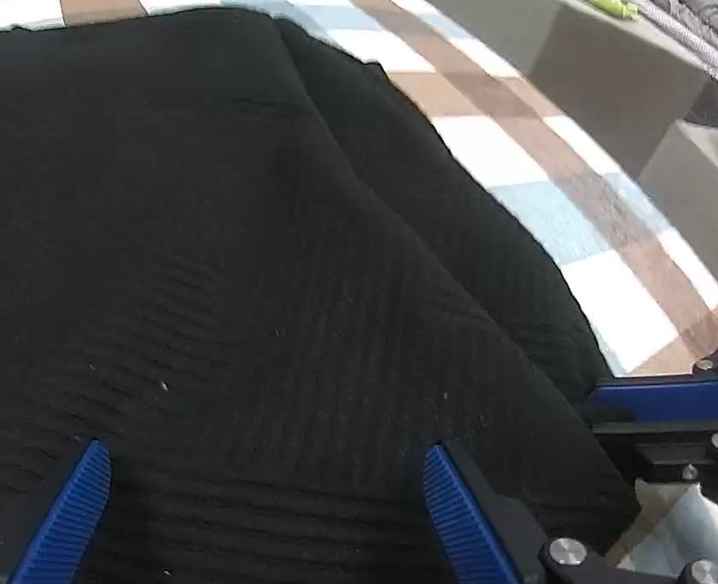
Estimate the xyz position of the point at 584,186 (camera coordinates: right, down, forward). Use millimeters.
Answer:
(161, -73, 340)

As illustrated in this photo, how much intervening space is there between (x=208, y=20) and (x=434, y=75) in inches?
6.93

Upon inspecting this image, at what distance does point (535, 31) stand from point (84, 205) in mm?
748

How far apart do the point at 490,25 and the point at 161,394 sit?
33.40 inches

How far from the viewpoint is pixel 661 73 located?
33.81 inches

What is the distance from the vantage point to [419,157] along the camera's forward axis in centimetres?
25.2

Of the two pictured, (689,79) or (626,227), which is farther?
(689,79)

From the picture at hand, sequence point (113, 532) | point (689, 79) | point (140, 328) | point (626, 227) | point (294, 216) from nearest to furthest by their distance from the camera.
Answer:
point (113, 532) → point (140, 328) → point (294, 216) → point (626, 227) → point (689, 79)

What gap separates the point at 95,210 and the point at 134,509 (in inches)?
4.63

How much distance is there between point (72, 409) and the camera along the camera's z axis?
13.2 cm

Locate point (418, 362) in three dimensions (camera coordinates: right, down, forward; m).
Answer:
(0.020, 0.023, 0.169)

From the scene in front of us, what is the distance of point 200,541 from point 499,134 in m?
0.316

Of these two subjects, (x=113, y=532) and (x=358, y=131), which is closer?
(x=113, y=532)

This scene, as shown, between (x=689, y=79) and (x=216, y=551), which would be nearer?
(x=216, y=551)

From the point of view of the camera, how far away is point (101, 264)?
16.7 cm

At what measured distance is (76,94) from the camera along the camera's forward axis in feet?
0.728

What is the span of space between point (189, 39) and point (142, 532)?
0.869ft

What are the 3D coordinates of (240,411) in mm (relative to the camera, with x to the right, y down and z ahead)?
(-34, 35, 147)

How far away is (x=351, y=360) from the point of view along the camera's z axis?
6.50 inches

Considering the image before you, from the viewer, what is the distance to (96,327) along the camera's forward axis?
0.151 m

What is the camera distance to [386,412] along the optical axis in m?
0.156

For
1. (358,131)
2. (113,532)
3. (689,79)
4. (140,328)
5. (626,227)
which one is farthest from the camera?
(689,79)

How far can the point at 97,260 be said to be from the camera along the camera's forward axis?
6.61 inches
